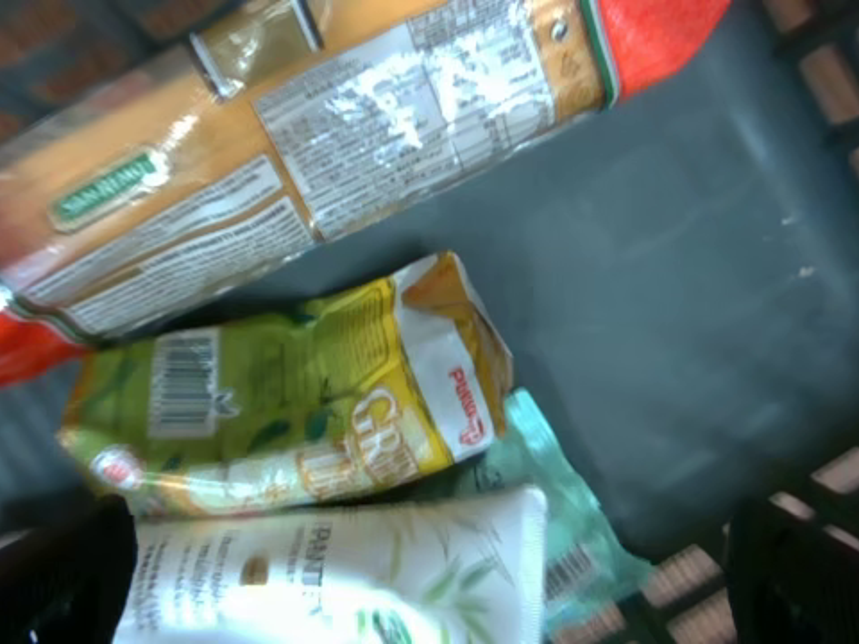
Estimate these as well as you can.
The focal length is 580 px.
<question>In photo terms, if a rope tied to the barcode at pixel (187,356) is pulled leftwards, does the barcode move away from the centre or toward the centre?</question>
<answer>Away from the centre.</answer>
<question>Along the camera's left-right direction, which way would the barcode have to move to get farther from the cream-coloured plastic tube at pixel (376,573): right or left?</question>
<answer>Left.</answer>
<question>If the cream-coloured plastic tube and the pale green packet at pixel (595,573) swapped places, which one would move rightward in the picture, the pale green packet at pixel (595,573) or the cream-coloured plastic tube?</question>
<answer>The cream-coloured plastic tube.</answer>
